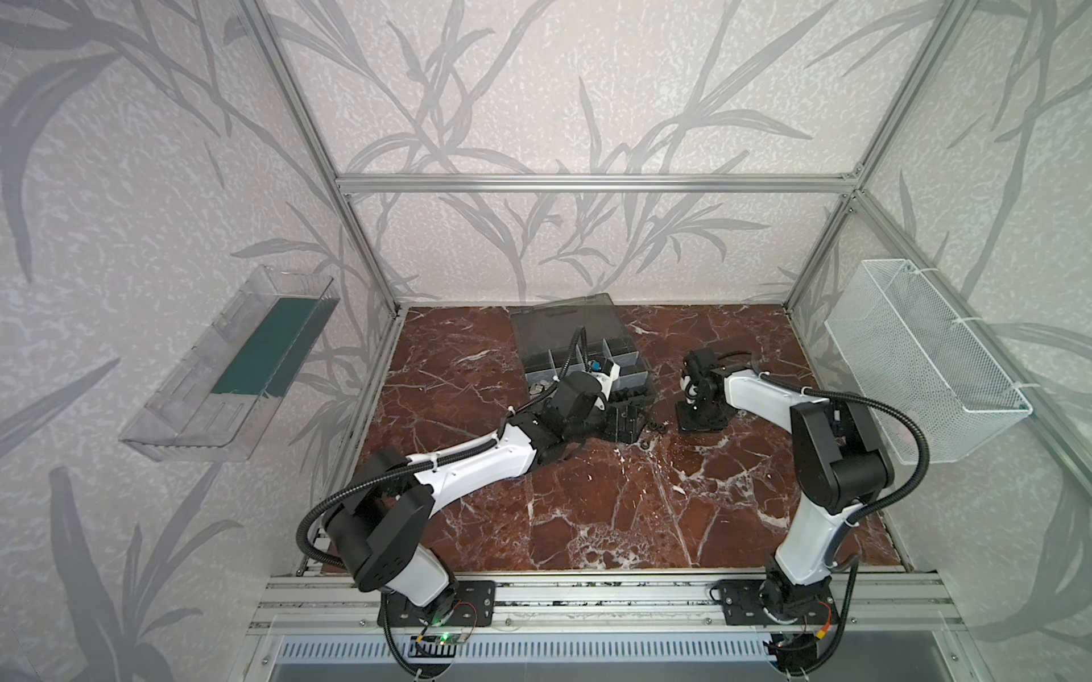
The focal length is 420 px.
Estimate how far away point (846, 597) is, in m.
0.740
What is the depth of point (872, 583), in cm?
78.7
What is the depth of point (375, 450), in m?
0.953
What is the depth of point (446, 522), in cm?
85.2
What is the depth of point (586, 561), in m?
0.803
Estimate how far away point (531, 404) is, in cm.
67.9
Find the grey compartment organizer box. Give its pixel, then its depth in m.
(543, 353), 1.055 m
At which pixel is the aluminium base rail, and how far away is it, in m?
(871, 601), 0.768 m
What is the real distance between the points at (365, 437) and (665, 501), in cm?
69.5
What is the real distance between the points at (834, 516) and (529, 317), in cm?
88.8
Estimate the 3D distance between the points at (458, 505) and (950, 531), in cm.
93.0
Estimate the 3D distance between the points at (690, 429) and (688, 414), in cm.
3.3
